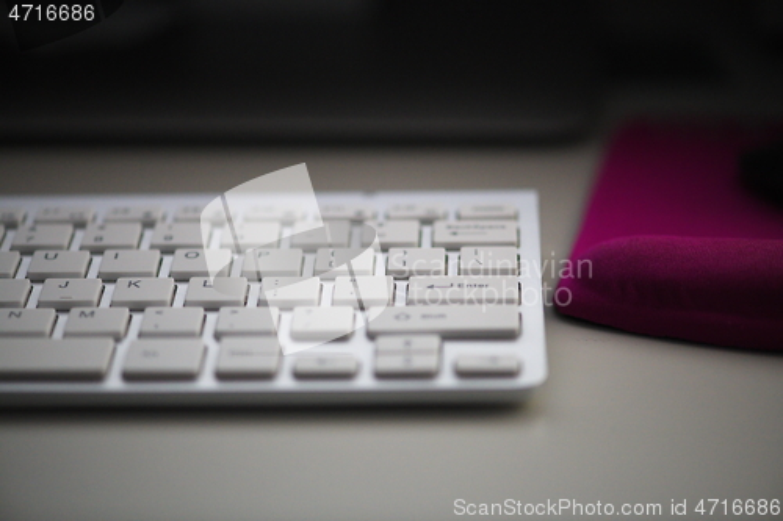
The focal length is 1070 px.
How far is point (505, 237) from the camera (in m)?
0.296
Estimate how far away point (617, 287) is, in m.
0.283
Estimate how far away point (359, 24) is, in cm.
34.5
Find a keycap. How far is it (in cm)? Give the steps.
Position in the image: (447, 321)
Endpoints: (368, 319), (520, 321)
Span in the image = sqrt((520 - 368)^2 + (321 - 319)^2) = 152 px
Real span: about 3.8 cm
Distance from the camera = focal length * real span / span in the image = 1070 * 3.8 / 152 = 26.8 cm
